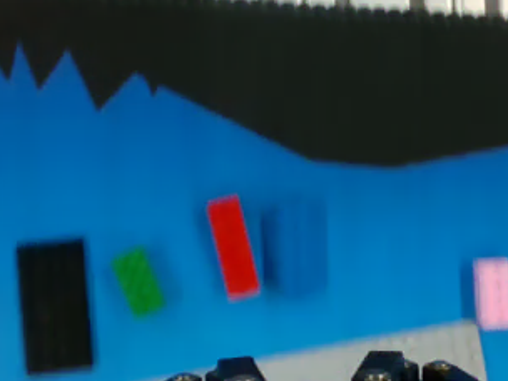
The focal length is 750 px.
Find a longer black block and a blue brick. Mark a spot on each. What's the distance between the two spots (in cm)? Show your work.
Longer black block: at (55, 321), depth ≈ 37.5 cm
Blue brick: at (294, 223), depth ≈ 39.0 cm
Gap across the image ≈ 12.7 cm
Depth gap = 39.0 - 37.5 = 1.5 cm
Total distance = sqrt(gap across the image^2 + depth gap^2) = sqrt(12.7^2 + 1.5^2) = 12.8 cm
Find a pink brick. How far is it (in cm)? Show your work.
Location: (495, 304)
Edge pixels: (491, 257), (496, 329)
Size in pixels = sqrt((496 - 491)^2 + (329 - 257)^2) = 72 px
Physical size ≈ 3.6 cm
Depth = focal length * physical size / size in pixels = 750 * 3.6 / 72 = 37.5 cm
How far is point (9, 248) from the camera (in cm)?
37.7
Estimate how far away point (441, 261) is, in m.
0.395
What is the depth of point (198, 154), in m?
0.387
